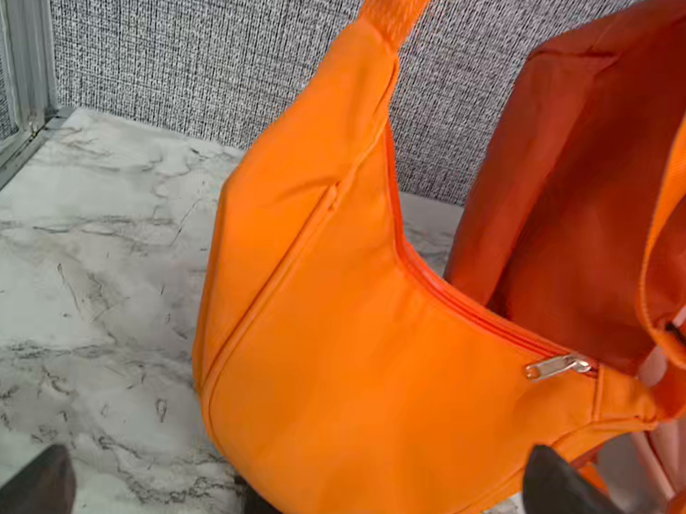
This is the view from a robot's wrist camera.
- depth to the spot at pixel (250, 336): 19 centimeters.
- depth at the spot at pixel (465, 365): 29 centimeters.
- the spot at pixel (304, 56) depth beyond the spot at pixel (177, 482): 24 centimeters.
